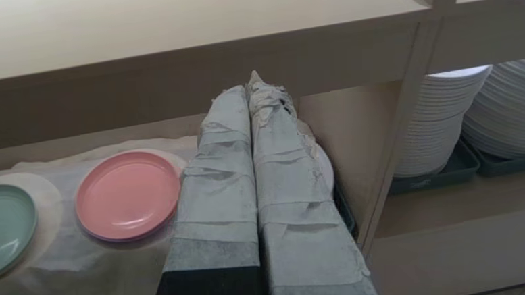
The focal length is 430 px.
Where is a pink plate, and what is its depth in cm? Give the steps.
Position in the image: (128, 192)
Opposite edges: (85, 228), (170, 164)
Apparent size = √((170 − 85)² + (228 − 164)²) = 106 px
True size ≈ 19.3 cm
Distance from the camera = focal length × true size / apparent size = 430 × 19.3 / 106 = 78.3 cm
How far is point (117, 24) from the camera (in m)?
0.475
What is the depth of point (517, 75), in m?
0.786
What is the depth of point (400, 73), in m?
0.532
